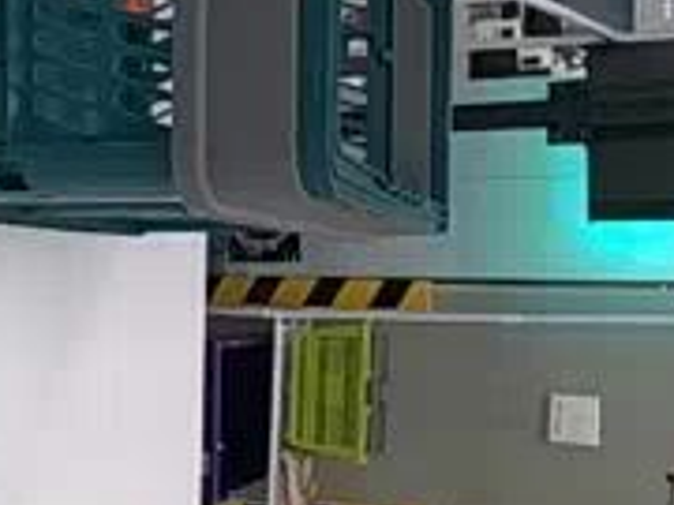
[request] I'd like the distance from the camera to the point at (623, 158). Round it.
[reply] 1.5 meters
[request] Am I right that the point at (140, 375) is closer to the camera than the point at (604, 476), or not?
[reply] yes
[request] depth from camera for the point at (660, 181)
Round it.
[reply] 1.5 meters
